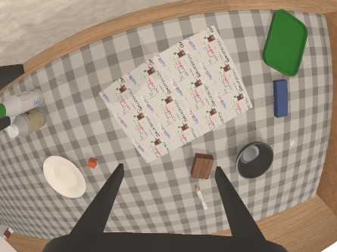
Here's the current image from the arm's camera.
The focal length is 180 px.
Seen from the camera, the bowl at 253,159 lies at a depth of 43 cm.
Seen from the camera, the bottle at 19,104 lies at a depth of 29 cm.
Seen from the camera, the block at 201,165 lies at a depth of 41 cm.
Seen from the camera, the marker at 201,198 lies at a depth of 46 cm.
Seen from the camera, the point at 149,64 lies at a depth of 36 cm.
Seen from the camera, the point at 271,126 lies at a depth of 40 cm.
